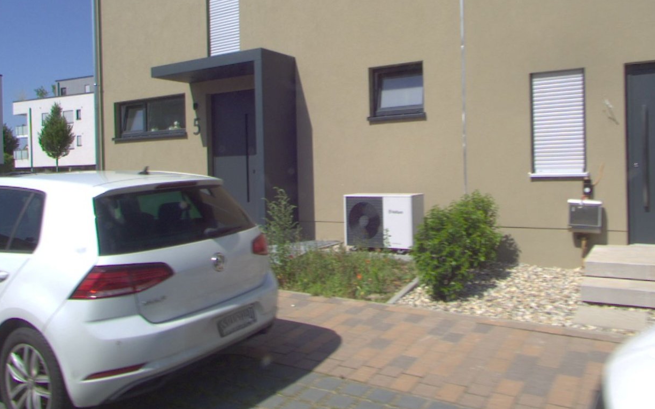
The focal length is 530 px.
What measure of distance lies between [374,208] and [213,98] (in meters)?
4.50

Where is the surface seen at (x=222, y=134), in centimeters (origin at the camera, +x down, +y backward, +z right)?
(-131, -1016, -201)

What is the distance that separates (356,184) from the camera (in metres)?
8.47

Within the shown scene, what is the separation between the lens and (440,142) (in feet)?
25.2

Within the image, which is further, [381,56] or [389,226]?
[381,56]

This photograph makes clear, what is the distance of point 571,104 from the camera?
675 cm

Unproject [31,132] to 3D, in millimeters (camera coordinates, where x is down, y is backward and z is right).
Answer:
(-8357, -64101, -35572)

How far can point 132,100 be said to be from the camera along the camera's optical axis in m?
11.4

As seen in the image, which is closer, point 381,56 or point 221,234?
point 221,234

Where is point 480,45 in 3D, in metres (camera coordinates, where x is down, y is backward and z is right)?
(-2.16, -7.26, 2.17)

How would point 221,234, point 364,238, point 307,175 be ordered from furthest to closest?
1. point 307,175
2. point 364,238
3. point 221,234

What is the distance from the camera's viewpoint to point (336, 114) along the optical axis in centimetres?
862

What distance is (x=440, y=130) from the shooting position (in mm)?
7677

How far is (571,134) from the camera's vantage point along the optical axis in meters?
6.77

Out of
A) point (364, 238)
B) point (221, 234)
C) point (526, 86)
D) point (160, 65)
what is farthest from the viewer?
point (160, 65)

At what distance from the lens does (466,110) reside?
24.4ft

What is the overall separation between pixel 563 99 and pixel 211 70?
5.71 meters

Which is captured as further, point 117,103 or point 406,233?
point 117,103

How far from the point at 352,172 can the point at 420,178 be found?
118 cm

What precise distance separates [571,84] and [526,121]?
0.72 m

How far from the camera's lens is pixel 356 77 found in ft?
27.4

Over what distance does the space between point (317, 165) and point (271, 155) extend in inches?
33.6

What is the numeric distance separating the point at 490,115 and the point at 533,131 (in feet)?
2.05
